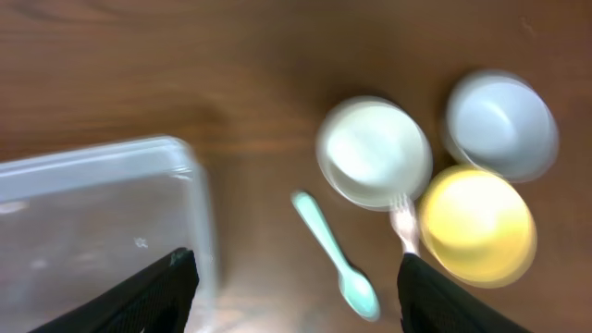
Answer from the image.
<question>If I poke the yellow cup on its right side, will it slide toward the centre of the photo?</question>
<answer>Yes</answer>
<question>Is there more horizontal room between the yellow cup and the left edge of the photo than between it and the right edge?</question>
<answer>Yes</answer>
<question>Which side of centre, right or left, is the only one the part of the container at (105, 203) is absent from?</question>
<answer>Right</answer>
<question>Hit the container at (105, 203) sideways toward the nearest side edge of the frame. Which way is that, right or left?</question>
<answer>Left</answer>
